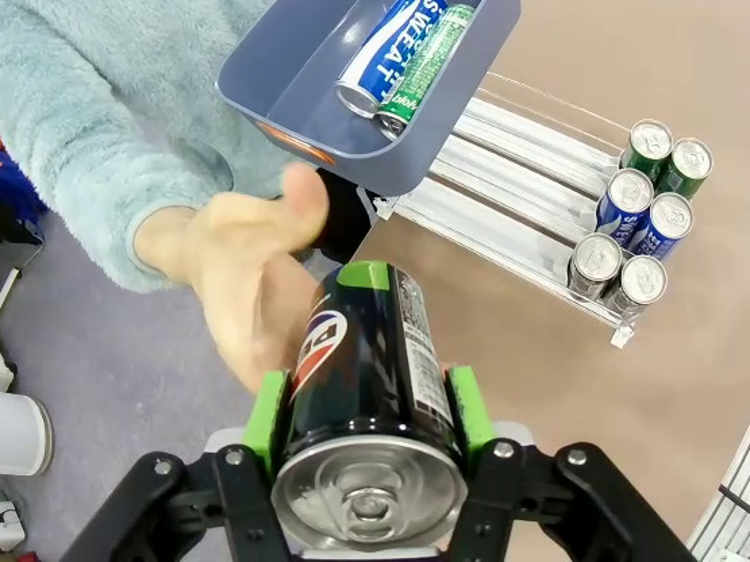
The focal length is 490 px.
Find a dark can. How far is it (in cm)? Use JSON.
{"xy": [370, 480], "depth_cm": 10.5}
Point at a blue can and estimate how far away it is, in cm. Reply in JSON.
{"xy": [373, 72], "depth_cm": 41.1}
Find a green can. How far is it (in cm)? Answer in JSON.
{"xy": [425, 62], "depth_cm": 41.8}
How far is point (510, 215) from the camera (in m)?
0.64
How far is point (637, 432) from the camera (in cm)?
50.4
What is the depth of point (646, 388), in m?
0.52
